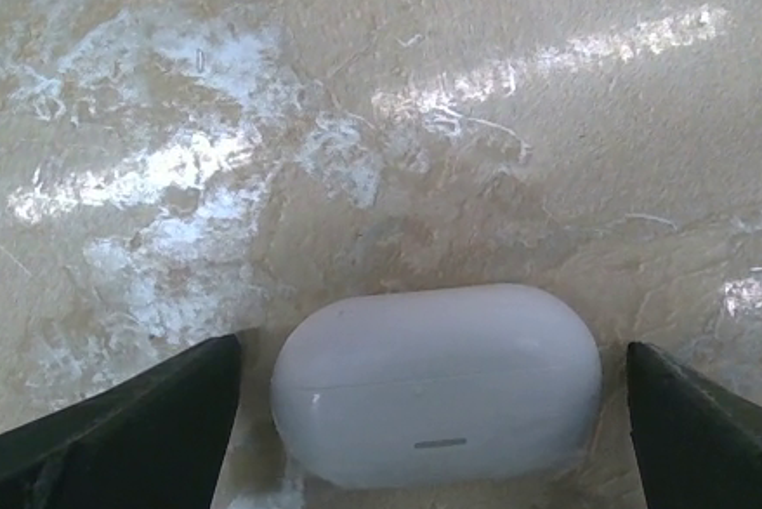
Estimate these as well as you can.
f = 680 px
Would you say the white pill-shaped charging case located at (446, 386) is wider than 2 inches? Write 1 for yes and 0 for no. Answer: 0
